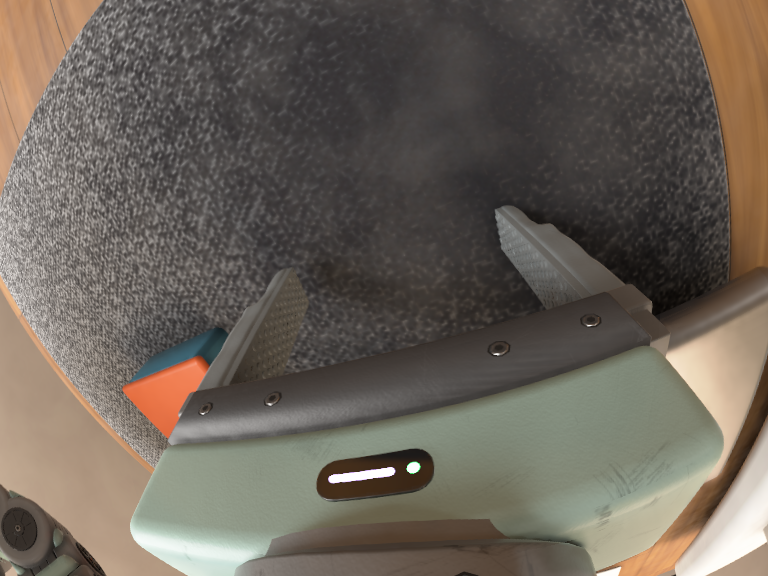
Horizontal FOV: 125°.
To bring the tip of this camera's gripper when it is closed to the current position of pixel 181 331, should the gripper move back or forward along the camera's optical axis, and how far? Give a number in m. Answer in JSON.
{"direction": "forward", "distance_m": 0.067}

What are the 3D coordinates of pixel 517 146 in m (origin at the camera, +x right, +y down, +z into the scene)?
(0.066, -0.070, 0.155)

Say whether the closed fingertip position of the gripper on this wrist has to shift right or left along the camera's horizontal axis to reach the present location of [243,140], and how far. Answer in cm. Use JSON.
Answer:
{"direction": "left", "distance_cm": 8.5}

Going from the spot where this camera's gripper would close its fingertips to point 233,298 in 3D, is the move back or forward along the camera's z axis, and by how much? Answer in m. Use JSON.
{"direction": "forward", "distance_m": 0.041}

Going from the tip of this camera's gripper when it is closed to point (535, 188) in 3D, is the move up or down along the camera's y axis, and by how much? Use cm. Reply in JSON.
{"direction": "up", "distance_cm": 3.5}

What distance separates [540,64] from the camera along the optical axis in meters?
0.13

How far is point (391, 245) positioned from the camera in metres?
0.19

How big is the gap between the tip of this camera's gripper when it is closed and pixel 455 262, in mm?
33

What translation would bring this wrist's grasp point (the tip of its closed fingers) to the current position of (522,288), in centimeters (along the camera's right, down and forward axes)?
(7.3, 1.6, 0.8)

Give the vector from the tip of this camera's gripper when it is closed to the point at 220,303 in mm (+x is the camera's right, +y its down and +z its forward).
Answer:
(-123, 27, 45)

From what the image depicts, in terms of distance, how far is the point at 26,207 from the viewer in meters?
0.22

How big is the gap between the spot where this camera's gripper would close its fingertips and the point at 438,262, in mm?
24

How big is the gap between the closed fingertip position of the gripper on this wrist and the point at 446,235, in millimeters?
29

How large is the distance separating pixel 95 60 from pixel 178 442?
259mm

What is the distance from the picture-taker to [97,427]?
1.15 metres

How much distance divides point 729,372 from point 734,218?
113 millimetres

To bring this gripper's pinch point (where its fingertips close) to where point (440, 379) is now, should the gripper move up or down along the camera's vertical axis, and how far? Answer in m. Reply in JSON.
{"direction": "down", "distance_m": 0.034}

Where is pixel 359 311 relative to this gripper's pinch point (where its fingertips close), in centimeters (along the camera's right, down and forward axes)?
(-2.2, 3.1, 3.1)

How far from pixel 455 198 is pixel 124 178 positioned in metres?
0.22

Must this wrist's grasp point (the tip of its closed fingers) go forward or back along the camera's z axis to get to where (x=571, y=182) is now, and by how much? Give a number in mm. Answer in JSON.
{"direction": "back", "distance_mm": 26}
